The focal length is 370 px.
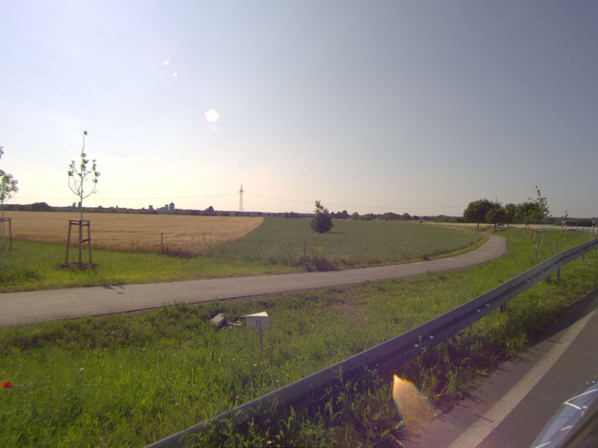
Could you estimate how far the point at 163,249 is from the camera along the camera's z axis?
19.4 meters

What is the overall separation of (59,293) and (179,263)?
7.84 meters

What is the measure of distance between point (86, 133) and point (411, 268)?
16.0m

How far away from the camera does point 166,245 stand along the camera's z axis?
19411 mm

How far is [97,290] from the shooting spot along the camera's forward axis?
9100 millimetres

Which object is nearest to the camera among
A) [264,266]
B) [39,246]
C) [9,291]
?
[9,291]

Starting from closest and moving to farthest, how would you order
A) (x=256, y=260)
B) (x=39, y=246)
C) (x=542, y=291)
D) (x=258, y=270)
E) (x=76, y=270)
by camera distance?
(x=542, y=291)
(x=76, y=270)
(x=258, y=270)
(x=256, y=260)
(x=39, y=246)

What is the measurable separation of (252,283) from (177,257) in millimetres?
8080

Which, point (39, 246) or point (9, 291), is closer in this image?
point (9, 291)

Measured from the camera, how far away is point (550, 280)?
8.91 m

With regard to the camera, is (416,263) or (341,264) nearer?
(341,264)

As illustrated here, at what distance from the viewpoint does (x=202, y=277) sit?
12.4 metres

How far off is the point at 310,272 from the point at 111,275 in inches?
295

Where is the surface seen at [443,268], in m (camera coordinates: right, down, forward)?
(7.51, 2.24, 19.77)

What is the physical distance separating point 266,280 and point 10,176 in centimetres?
1746

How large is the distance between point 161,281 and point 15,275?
383 cm

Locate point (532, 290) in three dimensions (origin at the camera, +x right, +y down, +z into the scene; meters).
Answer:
(4.36, 1.20, 7.23)

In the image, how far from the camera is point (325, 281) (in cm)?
1268

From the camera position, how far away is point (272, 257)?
17866 millimetres

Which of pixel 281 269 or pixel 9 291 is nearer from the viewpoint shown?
pixel 9 291

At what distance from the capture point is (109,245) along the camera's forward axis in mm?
21113

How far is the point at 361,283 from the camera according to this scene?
12208 millimetres

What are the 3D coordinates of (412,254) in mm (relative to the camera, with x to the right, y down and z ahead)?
(8157, 2093, 27230)
